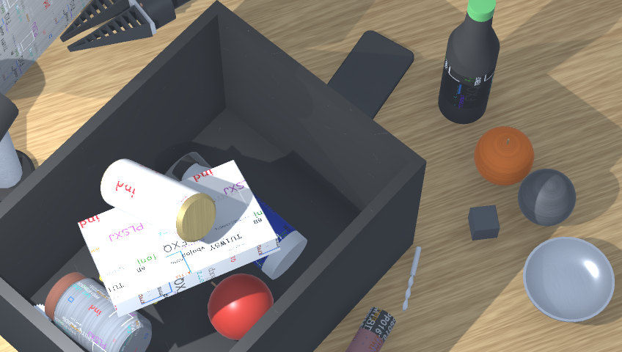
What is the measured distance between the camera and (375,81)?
1.910m

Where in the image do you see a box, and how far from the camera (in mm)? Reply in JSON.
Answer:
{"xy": [172, 261], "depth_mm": 1614}

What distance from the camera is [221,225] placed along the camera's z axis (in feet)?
5.378

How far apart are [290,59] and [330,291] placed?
25.5 centimetres

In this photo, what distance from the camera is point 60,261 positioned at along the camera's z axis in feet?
5.877

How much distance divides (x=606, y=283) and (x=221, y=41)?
0.523 metres

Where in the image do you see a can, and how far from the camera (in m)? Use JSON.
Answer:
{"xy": [158, 200], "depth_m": 1.588}

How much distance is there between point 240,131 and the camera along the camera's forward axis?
1885mm

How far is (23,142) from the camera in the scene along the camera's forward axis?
188.0cm

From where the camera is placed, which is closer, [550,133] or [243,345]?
[243,345]

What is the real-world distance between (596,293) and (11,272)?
665mm

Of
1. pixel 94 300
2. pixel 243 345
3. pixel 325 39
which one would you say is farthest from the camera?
pixel 325 39

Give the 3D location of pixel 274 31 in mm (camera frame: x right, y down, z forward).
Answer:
(-46, -182, 1950)

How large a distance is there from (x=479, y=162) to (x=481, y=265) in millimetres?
121

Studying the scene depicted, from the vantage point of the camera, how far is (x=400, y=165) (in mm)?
1649

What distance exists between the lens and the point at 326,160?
179.0 centimetres

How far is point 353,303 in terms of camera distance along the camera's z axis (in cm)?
177.5

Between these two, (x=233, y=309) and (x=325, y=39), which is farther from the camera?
(x=325, y=39)

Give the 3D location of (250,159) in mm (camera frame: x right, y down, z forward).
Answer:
(-73, -20, 1869)
